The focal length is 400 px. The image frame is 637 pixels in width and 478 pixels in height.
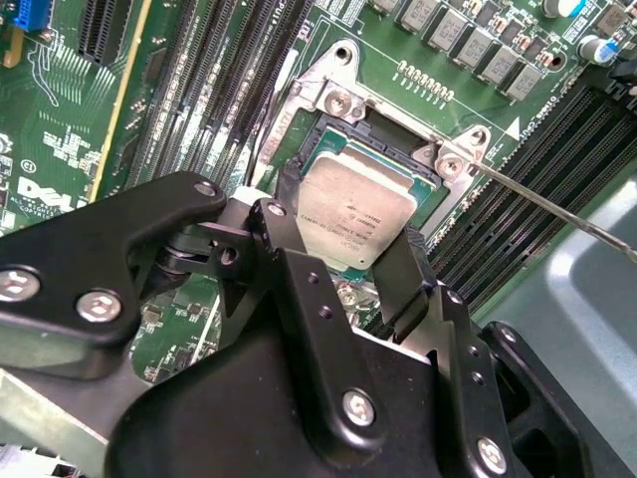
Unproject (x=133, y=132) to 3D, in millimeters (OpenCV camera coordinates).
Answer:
(-58, -33, 124)

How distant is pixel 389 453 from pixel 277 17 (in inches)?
4.60

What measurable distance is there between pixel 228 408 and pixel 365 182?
97 mm

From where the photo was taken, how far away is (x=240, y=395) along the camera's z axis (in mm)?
63

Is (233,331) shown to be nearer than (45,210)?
Yes

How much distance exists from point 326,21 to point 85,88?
8.2 centimetres

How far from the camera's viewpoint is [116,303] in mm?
65

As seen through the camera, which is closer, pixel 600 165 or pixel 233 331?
pixel 233 331

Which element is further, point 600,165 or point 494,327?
point 600,165

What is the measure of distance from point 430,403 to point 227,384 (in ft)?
0.144

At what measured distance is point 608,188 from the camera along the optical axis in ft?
0.500

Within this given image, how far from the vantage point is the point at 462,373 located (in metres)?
0.086

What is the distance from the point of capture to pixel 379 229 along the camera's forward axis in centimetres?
15.1

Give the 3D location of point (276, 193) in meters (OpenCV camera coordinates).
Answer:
(-0.014, -0.014, 0.132)

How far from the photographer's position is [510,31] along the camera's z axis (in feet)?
0.396

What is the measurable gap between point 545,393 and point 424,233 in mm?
76

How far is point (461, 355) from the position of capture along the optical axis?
9.3cm

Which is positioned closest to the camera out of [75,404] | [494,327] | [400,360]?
[75,404]

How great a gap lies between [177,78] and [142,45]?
0.029 metres

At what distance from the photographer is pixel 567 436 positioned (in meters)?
0.088

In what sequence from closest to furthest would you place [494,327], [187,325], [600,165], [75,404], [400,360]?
[75,404], [400,360], [494,327], [600,165], [187,325]

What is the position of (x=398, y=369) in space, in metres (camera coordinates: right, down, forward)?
(0.018, 0.029, 0.087)

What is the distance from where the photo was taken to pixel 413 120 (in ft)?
0.436
